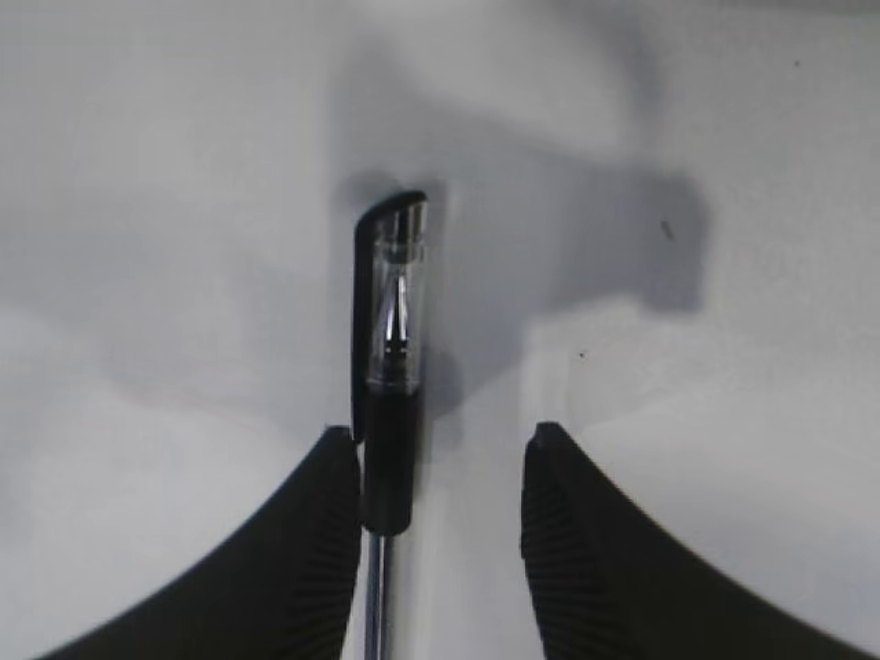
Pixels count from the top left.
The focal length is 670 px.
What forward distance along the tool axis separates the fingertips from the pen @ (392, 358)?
1.1 centimetres.
